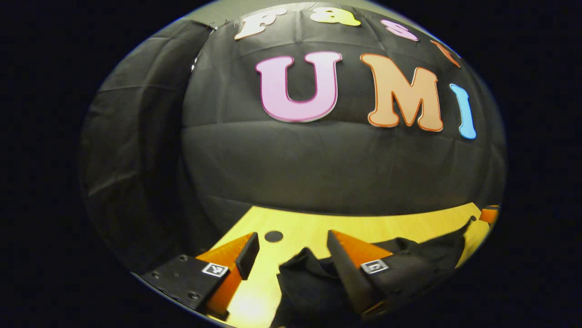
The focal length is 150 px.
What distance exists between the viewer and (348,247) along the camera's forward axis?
94 millimetres

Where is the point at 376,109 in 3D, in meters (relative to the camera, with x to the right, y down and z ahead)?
(0.256, -0.191, 0.344)

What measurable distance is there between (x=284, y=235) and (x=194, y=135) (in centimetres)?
58.5

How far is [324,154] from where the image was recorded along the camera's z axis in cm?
43.1

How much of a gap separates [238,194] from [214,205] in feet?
0.594

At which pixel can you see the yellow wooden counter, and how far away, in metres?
(400, 225), 0.324 metres

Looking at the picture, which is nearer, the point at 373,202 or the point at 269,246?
the point at 269,246

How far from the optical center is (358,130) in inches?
15.03

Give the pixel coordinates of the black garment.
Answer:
(313, 282)

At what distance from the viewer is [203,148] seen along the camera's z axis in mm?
533

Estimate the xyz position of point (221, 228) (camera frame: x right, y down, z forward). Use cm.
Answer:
(-36.8, 37.3, 63.9)

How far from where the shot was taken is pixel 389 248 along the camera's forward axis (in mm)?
227

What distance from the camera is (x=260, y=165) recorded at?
491 millimetres

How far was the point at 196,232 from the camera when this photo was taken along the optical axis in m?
0.589

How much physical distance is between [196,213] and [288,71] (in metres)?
0.854

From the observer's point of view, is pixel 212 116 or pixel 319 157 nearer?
pixel 319 157

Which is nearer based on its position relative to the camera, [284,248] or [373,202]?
[284,248]

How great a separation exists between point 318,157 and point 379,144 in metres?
0.199

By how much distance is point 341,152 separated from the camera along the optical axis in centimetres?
41.5
